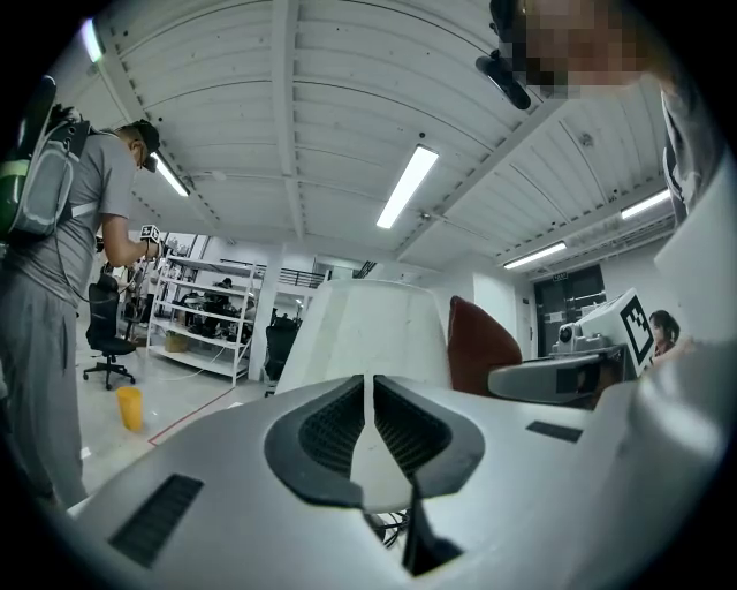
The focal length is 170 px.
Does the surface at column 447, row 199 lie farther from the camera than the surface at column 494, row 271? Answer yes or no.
no

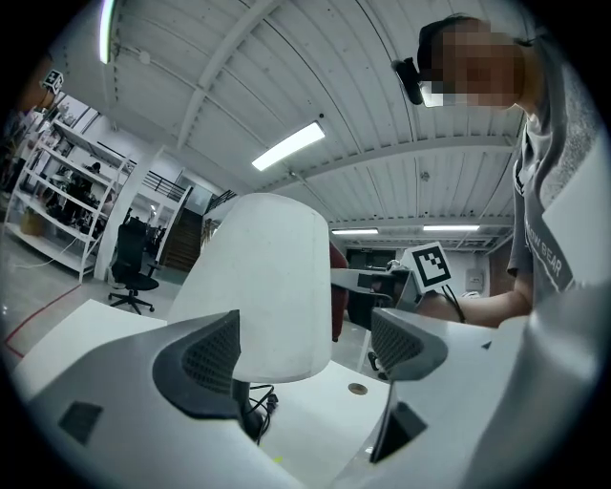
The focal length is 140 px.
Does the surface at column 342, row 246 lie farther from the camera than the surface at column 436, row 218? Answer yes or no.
yes

